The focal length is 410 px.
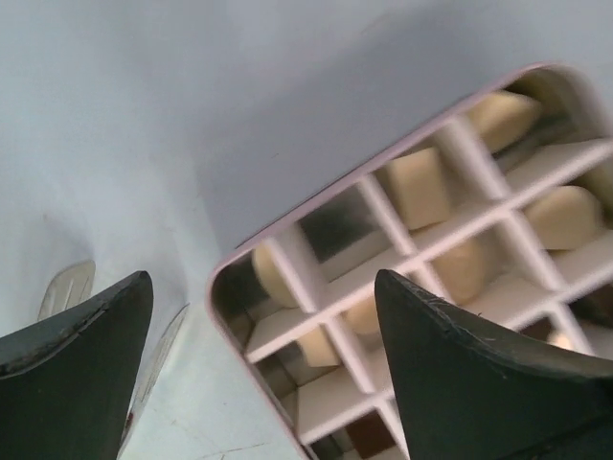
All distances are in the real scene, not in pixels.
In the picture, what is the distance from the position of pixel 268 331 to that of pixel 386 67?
153 mm

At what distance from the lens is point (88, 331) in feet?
0.297

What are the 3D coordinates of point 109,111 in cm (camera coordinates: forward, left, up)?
(22.7, 11.4, 6.8)

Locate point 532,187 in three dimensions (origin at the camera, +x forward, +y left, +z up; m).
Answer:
(0.181, -0.094, 0.018)

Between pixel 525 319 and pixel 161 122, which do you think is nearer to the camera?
pixel 525 319

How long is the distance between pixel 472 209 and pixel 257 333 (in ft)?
0.405

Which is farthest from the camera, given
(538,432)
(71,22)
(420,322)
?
(71,22)

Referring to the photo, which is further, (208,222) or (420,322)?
(208,222)

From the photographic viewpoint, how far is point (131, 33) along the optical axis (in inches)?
8.76

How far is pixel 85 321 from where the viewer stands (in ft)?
0.301

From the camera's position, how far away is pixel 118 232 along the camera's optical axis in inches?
9.25

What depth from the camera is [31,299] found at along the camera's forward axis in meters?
0.240

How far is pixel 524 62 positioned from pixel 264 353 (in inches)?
7.87

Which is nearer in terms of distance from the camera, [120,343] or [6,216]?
[120,343]

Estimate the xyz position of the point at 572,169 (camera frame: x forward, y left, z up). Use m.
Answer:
(0.180, -0.109, 0.025)

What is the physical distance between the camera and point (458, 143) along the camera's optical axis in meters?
0.189

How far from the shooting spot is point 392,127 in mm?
229

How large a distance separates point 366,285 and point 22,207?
20.7cm

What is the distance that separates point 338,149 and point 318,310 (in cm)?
9.1

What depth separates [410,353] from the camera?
0.387 feet

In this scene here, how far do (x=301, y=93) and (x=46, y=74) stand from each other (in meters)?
0.148

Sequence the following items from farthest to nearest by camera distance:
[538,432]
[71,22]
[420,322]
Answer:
[71,22] → [420,322] → [538,432]

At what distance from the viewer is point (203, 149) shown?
0.230 metres
